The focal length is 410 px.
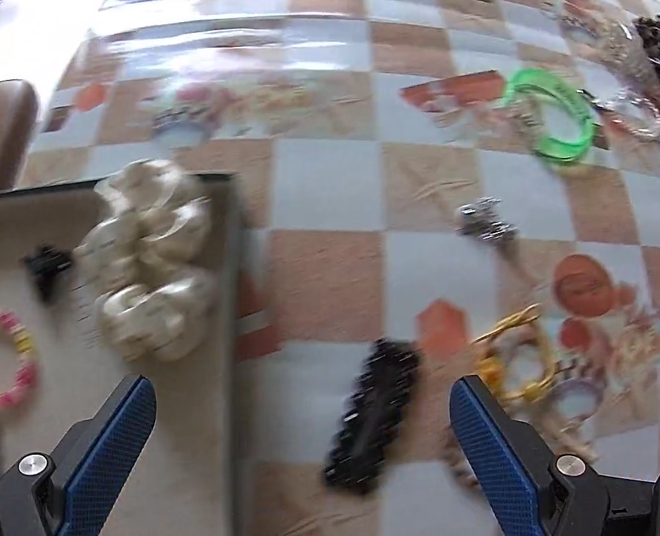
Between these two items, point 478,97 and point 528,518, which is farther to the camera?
point 478,97

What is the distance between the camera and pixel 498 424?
0.088m

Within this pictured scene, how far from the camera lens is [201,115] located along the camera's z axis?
26.1 cm

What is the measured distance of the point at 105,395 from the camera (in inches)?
7.61

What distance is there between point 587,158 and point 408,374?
21.6 centimetres

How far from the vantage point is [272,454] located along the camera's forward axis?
0.195m

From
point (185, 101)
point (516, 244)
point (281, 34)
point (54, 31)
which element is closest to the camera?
point (516, 244)

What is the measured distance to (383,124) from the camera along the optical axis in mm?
262

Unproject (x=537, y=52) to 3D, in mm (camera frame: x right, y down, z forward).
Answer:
(188, -190, 299)

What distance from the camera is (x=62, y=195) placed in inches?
8.16

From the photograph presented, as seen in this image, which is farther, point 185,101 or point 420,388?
point 185,101

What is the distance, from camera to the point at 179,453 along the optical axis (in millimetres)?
188

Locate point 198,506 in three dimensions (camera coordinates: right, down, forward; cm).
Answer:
(-6.5, 12.3, 17.9)

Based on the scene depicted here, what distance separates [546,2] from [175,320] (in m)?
0.450

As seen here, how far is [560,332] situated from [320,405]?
0.148 metres

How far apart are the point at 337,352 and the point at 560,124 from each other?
242 millimetres

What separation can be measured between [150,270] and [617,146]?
0.351m

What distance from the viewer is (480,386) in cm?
10.5

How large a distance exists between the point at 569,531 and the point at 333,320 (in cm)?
17.2

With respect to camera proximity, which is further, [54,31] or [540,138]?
[54,31]

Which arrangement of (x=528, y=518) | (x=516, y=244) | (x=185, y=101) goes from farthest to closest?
1. (x=185, y=101)
2. (x=516, y=244)
3. (x=528, y=518)

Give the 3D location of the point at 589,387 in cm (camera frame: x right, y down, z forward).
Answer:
(16.0, 7.2, 21.0)

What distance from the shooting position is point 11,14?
3.713ft
